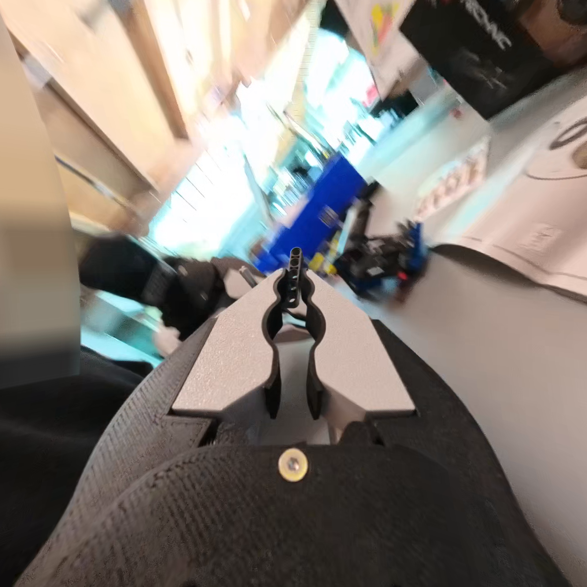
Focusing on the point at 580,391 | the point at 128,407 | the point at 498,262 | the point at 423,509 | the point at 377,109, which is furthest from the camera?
the point at 377,109

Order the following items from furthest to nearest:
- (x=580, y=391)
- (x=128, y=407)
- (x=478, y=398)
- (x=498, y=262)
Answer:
(x=498, y=262) → (x=478, y=398) → (x=580, y=391) → (x=128, y=407)

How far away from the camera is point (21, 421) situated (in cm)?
21.9

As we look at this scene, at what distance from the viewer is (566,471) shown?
8.6 centimetres

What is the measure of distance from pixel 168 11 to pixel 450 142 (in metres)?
4.675

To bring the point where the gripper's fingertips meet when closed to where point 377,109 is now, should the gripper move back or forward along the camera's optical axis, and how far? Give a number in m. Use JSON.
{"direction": "forward", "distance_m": 1.840}

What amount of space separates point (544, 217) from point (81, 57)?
408.3cm

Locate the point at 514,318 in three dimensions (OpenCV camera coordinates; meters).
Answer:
(0.116, 0.013, 0.130)

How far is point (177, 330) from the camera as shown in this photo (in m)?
0.234

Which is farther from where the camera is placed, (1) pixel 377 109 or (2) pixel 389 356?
(1) pixel 377 109

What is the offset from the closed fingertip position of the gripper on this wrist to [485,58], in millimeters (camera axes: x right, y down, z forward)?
(175, -201, 73)

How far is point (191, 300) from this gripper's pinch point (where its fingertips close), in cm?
12.7

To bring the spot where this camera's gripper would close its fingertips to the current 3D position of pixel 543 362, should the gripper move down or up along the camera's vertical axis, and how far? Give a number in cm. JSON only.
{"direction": "down", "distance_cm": 4.5}

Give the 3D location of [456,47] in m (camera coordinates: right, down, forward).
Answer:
(0.153, -0.230, 0.230)

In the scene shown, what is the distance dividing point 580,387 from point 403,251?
0.148m

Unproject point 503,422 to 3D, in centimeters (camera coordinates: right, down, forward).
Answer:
(9.2, 5.7, 10.8)

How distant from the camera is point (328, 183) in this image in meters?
0.614

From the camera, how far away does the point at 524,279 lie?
0.450 ft

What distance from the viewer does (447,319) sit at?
0.543 ft

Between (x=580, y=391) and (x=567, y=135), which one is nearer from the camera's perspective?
(x=580, y=391)

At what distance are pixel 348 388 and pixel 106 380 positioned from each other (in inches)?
12.92

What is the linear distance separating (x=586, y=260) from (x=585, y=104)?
0.099 metres

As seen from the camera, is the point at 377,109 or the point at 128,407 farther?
the point at 377,109

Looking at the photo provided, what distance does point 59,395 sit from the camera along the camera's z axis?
247 mm

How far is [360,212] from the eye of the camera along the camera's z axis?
0.235 metres

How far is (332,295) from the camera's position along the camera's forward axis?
109mm

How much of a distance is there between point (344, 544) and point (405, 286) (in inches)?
8.40
